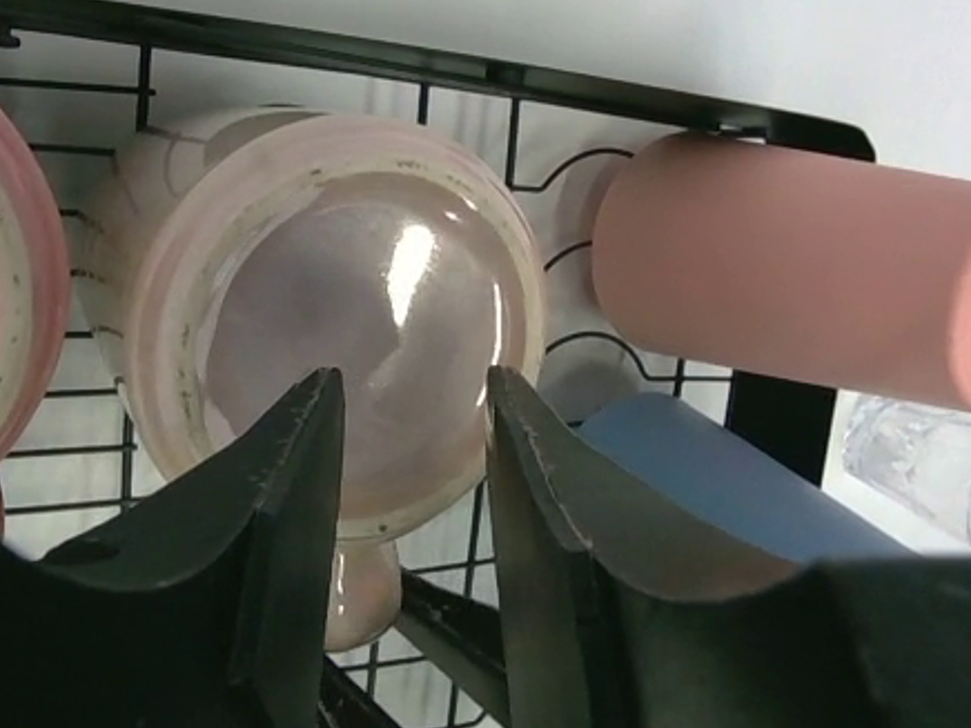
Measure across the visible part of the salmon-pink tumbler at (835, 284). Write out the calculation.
Actual size ≈ 6.7 cm
Edges: (818, 381), (858, 162)
Size in pixels = sqrt((858 - 818)^2 + (381 - 162)^2) = 223 px
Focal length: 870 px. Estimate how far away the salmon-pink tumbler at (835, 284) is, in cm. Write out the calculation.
Depth = focal length * actual size / size in pixels = 870 * 6.7 / 223 = 26.1 cm
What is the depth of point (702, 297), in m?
0.281
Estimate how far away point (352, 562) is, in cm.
17.9
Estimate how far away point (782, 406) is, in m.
0.347
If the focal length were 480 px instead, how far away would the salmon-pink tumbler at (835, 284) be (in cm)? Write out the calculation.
Depth = focal length * actual size / size in pixels = 480 * 6.7 / 223 = 14.4 cm
